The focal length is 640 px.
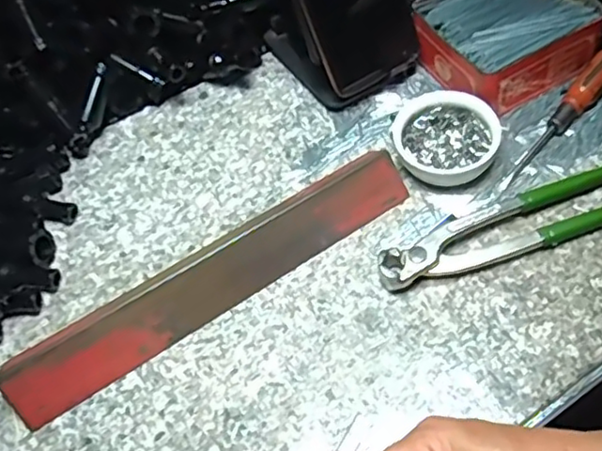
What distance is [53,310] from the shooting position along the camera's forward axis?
1.416 ft

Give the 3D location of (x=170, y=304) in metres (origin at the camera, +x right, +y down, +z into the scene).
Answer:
(-0.075, 0.047, 0.401)

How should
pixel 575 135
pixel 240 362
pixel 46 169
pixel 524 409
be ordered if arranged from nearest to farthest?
pixel 524 409 < pixel 240 362 < pixel 575 135 < pixel 46 169

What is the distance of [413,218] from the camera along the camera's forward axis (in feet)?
1.393

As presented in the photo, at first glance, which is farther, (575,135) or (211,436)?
(575,135)

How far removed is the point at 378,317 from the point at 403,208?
0.083m

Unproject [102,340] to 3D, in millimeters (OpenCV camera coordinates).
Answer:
(-110, 65, 393)

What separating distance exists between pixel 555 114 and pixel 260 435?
294 mm

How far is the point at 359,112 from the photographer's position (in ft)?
1.599

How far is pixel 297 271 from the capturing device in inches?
16.38

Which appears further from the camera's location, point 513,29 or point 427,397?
point 513,29

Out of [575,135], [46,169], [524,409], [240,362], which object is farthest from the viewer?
[46,169]

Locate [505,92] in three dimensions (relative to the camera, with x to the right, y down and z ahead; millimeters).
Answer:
(152, -99, 458)

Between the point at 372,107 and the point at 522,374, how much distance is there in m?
0.234

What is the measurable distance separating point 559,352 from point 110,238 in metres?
0.299

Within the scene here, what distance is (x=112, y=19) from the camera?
510 millimetres

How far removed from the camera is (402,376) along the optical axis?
0.365 meters

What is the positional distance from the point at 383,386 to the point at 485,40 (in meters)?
0.264

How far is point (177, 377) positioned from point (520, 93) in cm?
30.9

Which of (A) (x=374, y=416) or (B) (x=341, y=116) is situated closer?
(A) (x=374, y=416)

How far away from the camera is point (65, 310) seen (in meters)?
0.430

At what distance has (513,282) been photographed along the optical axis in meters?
0.385

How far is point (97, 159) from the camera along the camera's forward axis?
1.643 ft
